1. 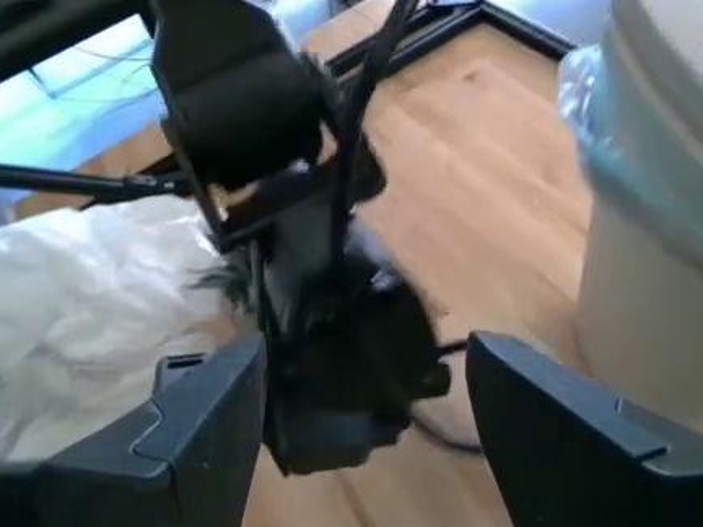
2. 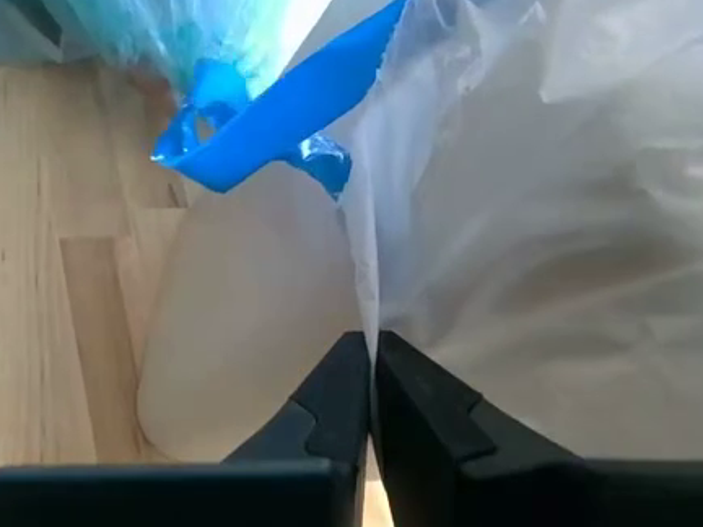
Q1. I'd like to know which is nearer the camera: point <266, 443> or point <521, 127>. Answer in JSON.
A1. {"result": "point <266, 443>"}

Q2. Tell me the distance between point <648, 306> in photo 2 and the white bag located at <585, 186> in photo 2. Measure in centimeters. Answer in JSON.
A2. {"result_cm": 3.5}

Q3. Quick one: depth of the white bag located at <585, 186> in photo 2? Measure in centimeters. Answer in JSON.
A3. {"result_cm": 13.7}

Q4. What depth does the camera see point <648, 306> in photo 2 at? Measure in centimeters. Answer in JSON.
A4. {"result_cm": 13.8}

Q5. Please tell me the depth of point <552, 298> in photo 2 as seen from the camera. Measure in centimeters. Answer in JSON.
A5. {"result_cm": 14.0}

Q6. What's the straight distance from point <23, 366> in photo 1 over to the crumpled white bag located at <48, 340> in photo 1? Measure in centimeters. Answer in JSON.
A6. {"result_cm": 3.5}

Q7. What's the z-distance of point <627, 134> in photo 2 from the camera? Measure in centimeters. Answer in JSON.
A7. {"result_cm": 13.6}

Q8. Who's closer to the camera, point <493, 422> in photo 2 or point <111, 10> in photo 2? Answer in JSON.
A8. {"result": "point <493, 422> in photo 2"}

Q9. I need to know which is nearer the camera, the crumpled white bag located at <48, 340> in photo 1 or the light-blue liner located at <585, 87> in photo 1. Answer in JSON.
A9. {"result": "light-blue liner"}

